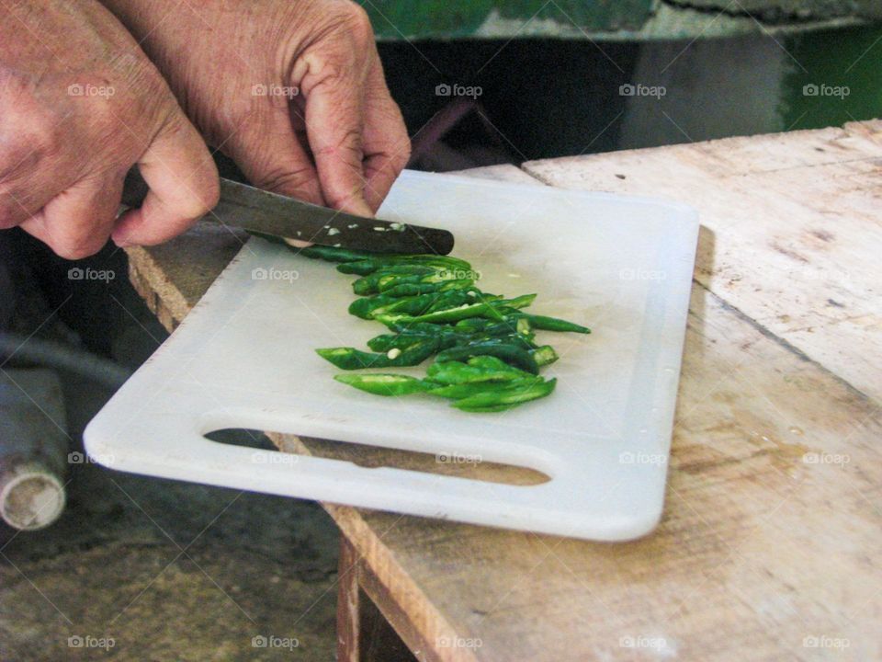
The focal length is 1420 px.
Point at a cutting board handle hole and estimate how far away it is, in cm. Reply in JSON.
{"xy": [384, 456], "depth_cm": 48.4}
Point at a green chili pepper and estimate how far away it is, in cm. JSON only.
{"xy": [379, 359], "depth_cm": 52.0}
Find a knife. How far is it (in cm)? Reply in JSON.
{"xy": [307, 221], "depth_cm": 58.2}
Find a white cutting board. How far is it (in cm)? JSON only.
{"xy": [545, 434], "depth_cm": 49.0}
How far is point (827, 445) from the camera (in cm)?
50.0
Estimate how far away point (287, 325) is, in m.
0.55
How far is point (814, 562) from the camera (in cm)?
44.9
